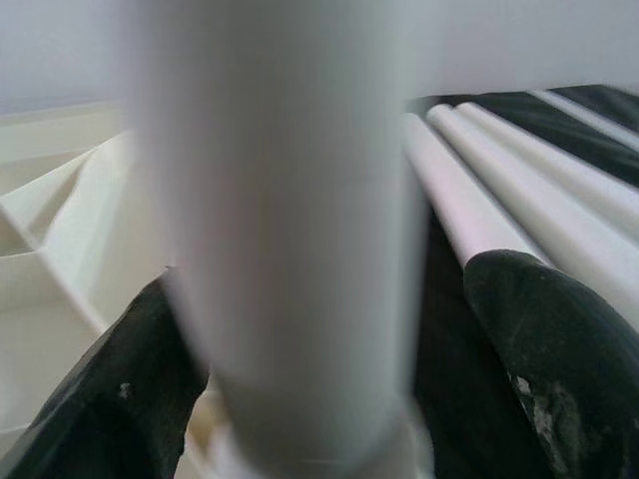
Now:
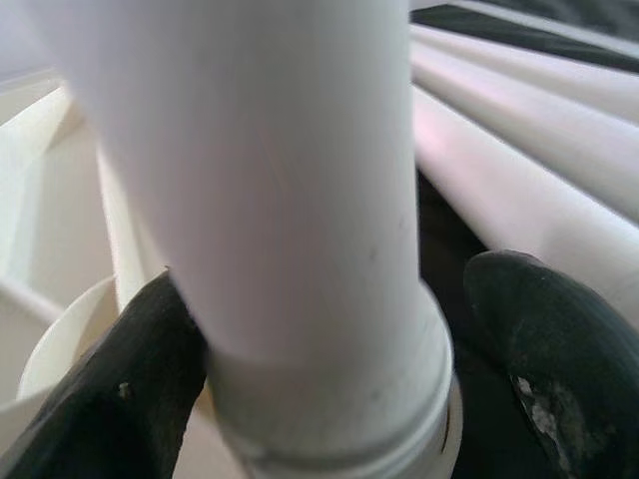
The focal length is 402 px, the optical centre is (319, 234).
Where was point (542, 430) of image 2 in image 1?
on the gripper
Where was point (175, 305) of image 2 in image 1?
on the gripper
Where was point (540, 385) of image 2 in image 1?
on the gripper
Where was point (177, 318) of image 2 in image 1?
on the gripper
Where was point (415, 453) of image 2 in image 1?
out of view
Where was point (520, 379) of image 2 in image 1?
on the gripper
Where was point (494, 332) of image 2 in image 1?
on the gripper
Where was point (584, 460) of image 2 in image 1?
on the gripper
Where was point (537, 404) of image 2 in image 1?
on the gripper
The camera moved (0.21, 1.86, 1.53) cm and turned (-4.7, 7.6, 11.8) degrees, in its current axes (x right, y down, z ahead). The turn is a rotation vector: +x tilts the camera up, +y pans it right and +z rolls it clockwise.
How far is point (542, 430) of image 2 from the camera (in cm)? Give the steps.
Same point in image 1: it moves with the camera, so can't triangulate
Depth ≈ 6.8 cm
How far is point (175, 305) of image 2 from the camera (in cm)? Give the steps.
Same point in image 1: it moves with the camera, so can't triangulate
Depth ≈ 6.8 cm
